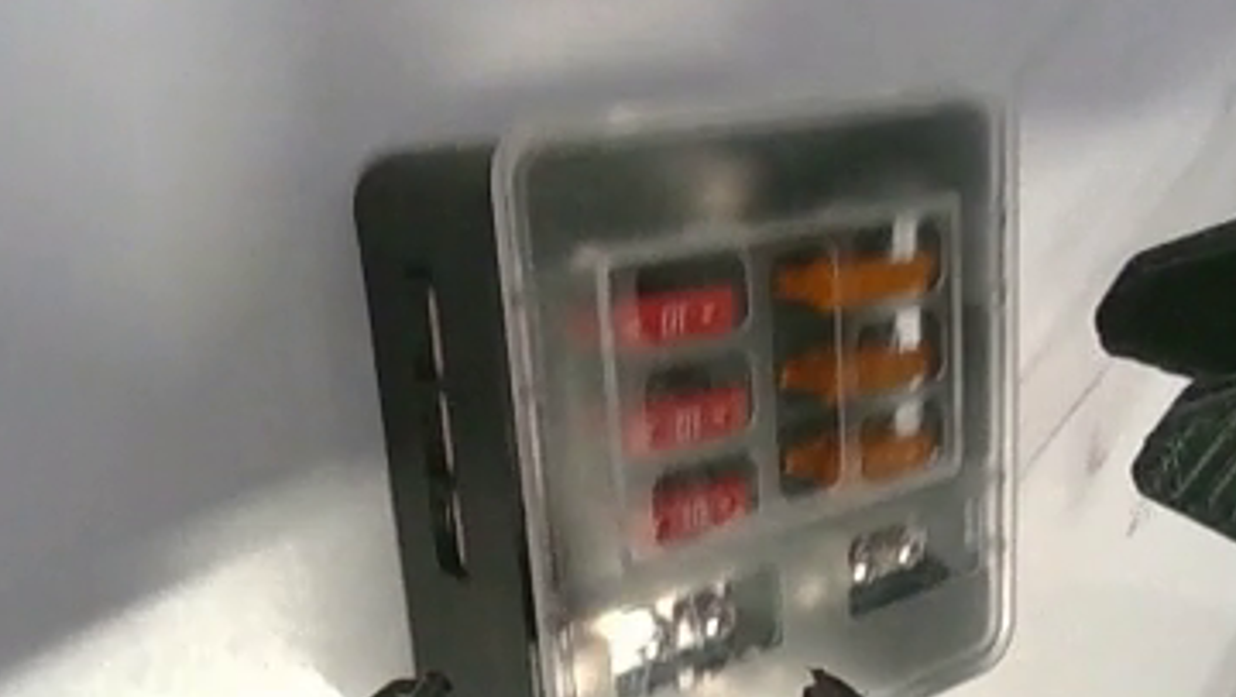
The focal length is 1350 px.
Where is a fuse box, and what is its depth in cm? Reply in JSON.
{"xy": [695, 355], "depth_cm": 15.4}
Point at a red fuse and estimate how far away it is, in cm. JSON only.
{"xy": [708, 499], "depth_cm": 16.0}
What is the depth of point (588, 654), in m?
0.155
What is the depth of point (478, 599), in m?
0.160
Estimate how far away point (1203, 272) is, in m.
0.172
